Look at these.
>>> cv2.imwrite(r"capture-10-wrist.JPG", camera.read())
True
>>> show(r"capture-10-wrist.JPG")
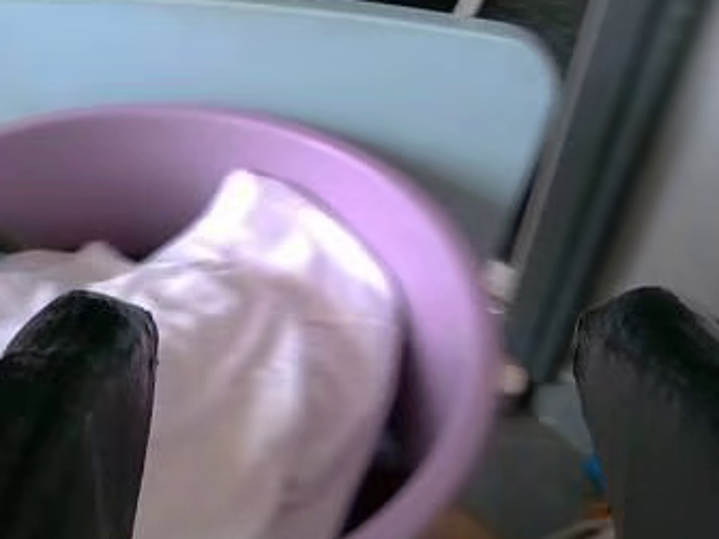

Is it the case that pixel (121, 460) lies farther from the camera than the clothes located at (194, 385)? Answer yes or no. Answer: no
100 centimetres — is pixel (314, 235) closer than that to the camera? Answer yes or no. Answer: yes
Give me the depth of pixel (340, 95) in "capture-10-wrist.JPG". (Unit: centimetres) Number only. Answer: 50.6
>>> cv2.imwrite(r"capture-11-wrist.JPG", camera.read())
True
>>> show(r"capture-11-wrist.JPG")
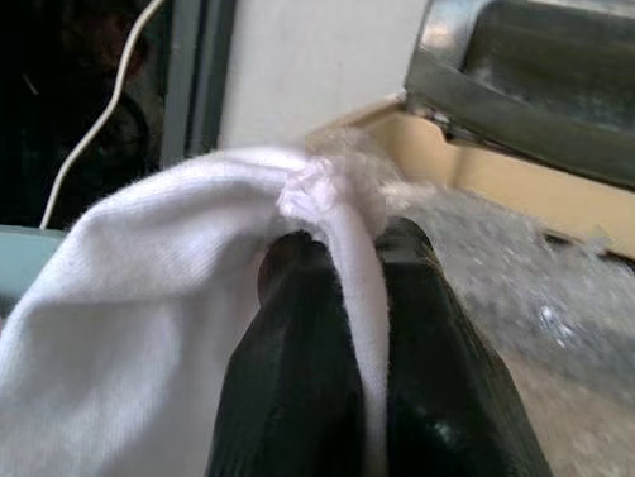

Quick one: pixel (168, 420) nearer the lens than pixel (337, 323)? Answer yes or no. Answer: no
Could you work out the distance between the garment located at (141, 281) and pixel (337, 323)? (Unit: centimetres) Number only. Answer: 3.9
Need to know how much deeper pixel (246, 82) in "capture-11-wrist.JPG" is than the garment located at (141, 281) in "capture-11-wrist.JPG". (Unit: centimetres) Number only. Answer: 73.9
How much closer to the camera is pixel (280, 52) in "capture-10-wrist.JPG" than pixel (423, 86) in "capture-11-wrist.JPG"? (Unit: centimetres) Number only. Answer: 9.8
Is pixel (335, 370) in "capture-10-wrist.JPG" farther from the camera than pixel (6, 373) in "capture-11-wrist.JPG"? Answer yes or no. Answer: yes
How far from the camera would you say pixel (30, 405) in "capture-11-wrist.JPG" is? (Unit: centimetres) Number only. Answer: 8.7
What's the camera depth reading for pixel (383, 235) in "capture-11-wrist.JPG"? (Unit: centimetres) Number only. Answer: 7.6
